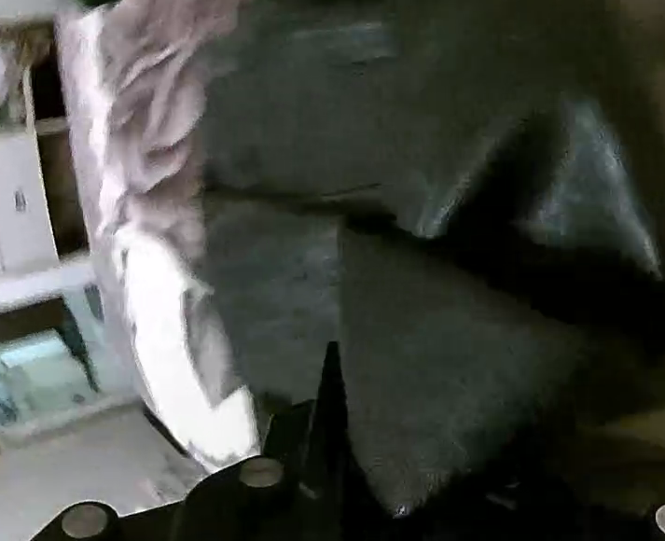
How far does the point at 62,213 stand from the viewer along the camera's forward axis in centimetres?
178.2

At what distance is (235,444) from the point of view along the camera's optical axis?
0.692 m

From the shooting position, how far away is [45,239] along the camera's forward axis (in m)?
1.744

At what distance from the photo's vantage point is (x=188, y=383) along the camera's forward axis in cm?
77.1

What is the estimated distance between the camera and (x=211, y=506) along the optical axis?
7.6cm

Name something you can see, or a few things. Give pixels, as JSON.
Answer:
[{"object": "jacket", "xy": [475, 231]}]

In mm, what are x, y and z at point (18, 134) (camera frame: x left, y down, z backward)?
(1031, -413, -1646)

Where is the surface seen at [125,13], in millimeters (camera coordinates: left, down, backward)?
(250, -296, -604)

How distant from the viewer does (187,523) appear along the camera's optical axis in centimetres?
7.2

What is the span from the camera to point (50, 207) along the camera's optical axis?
175.5 cm

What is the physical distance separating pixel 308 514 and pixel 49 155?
1.935m

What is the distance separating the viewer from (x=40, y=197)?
67.55 inches
